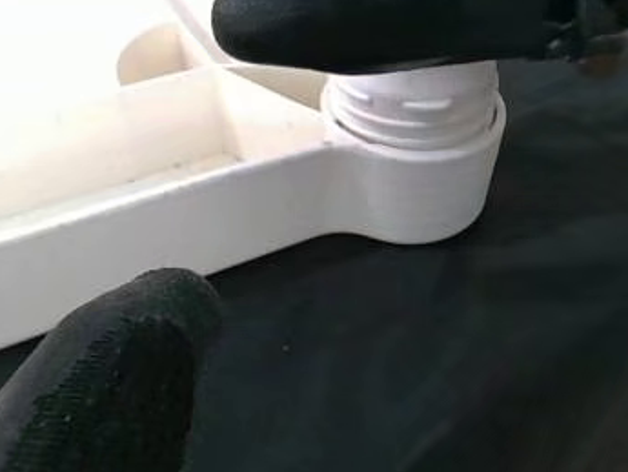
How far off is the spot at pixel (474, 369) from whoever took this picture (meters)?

0.197m.

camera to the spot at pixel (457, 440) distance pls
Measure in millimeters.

188mm.

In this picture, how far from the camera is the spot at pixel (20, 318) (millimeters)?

177mm.

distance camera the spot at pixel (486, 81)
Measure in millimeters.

197mm.

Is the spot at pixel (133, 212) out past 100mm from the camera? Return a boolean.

True

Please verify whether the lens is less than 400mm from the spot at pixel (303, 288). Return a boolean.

True

